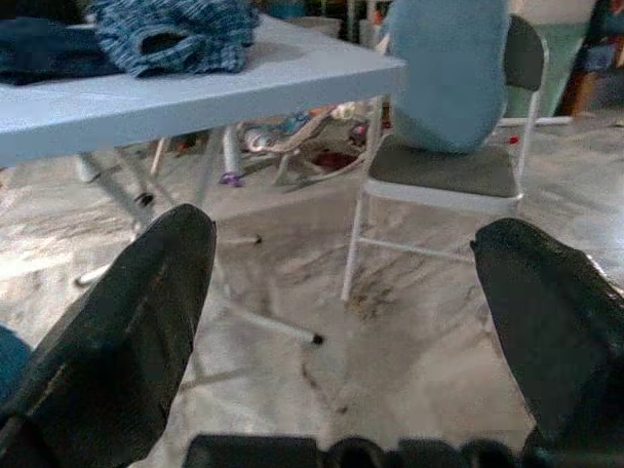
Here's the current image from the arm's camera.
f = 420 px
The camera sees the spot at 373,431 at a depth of 887 mm.
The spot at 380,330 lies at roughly 1104 mm from the camera.
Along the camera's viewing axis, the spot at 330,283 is 1247 mm out.
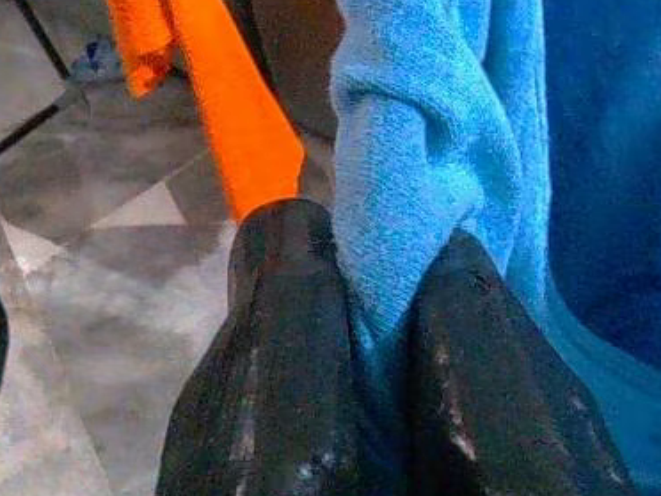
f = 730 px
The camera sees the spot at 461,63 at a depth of 83 mm.
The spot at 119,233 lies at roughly 1044 mm from the camera.
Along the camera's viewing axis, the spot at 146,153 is 1139 mm out.
